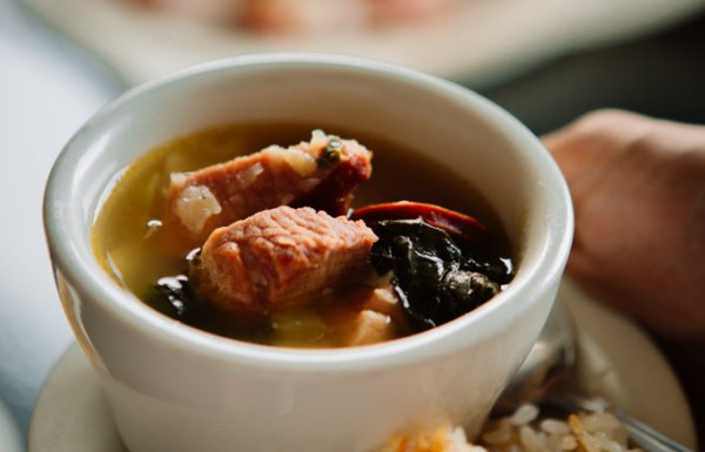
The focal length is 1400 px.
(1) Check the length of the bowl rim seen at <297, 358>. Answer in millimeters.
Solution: 94 millimeters
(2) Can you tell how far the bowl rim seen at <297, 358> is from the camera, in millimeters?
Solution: 239 millimeters
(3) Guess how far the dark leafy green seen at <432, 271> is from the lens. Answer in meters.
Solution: 0.27 meters
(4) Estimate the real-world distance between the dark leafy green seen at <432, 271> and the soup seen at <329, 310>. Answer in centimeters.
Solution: 2 centimeters
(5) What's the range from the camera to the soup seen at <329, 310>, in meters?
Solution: 0.27 meters
